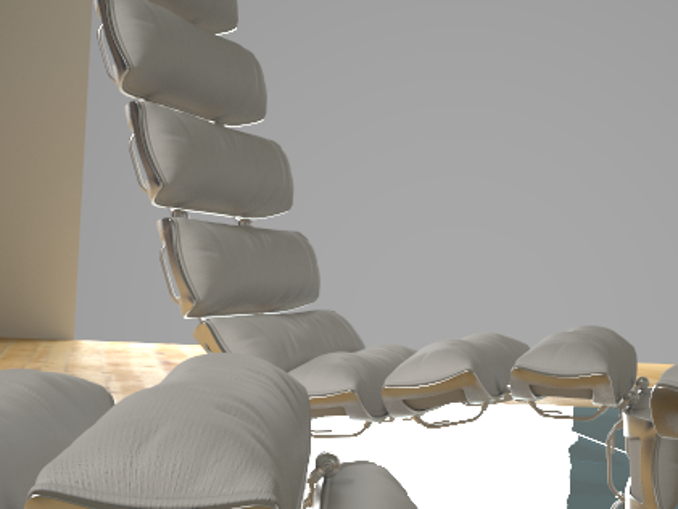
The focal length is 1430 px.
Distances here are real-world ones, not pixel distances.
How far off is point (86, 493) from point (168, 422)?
0.06 m

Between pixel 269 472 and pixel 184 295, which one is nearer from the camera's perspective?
pixel 269 472

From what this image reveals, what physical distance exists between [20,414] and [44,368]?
4735mm

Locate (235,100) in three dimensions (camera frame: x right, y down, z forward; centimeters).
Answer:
(-16, -24, 227)

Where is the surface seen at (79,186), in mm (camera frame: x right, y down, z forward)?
(-1301, -344, 7351)

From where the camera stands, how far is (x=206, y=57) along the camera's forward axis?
211cm

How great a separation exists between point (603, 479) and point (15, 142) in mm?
4714

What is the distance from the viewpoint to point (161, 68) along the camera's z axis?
1965mm

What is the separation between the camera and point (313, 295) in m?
2.35

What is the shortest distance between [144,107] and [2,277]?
220 inches

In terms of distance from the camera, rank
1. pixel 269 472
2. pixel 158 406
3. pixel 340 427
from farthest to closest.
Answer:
pixel 340 427 > pixel 158 406 > pixel 269 472

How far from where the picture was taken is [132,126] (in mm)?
1902

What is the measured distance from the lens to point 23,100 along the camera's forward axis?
24.0 feet

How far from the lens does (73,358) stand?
6.15m

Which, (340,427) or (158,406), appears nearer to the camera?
(158,406)

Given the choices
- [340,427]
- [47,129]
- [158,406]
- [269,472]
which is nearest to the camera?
[269,472]

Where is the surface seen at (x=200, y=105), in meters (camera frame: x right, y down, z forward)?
(-0.21, -0.23, 2.19)

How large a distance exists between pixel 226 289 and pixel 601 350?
51cm

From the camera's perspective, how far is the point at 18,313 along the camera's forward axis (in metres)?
7.30

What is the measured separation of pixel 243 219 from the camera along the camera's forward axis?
2.28 meters

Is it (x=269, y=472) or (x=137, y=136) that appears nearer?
(x=269, y=472)

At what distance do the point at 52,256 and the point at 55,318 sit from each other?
0.31 m

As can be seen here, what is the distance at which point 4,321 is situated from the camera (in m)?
7.29
